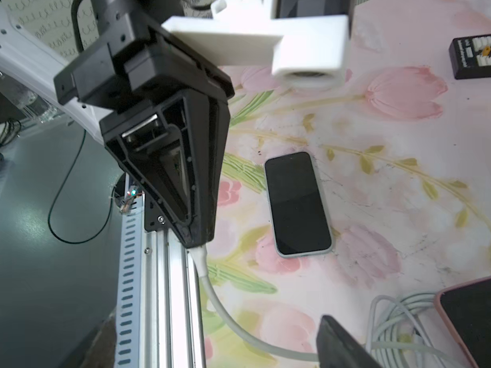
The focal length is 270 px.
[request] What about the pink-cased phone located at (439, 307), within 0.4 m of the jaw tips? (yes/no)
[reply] yes
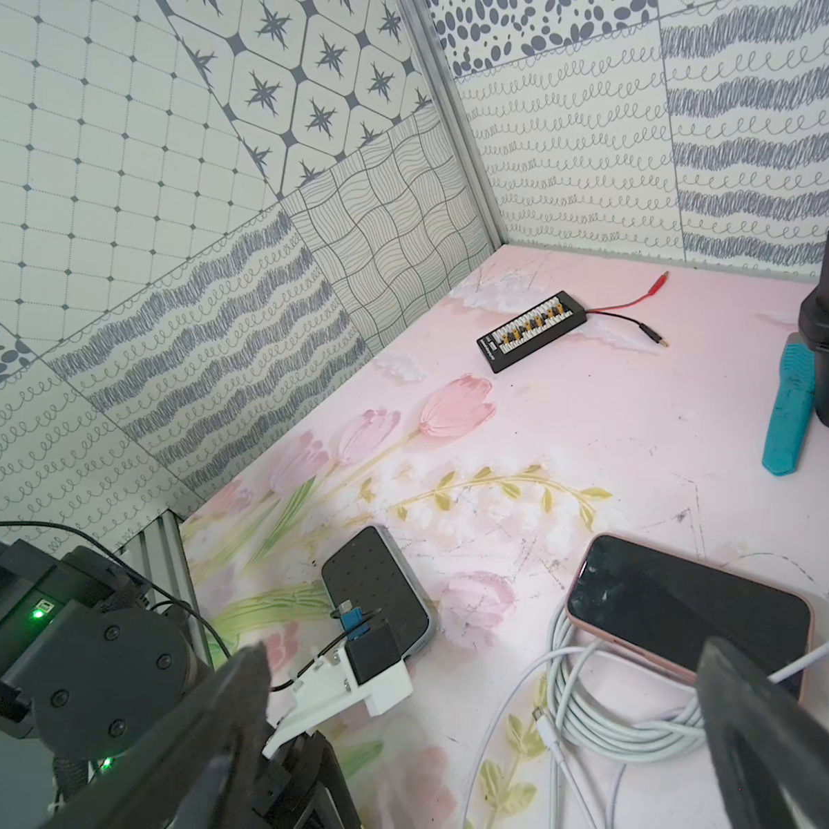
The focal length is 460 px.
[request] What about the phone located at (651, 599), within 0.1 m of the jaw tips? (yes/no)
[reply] no
